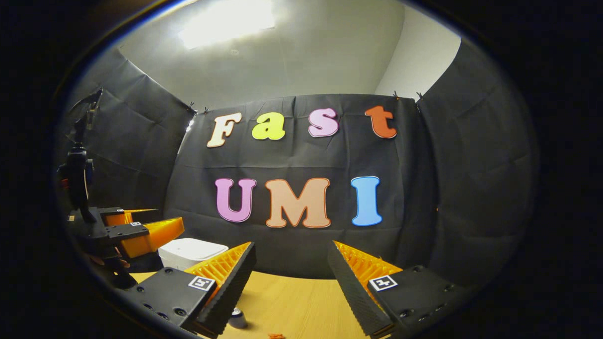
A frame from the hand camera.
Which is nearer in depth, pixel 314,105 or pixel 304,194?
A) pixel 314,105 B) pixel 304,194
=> B
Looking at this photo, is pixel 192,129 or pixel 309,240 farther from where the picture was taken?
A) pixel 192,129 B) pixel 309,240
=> A
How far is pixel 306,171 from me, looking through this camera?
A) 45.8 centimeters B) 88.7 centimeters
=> B
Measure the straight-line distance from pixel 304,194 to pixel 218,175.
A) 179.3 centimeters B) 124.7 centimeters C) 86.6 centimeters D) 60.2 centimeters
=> D
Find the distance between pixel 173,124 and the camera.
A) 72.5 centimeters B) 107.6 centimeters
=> B
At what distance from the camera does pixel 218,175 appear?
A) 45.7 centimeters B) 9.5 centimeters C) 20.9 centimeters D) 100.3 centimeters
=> D
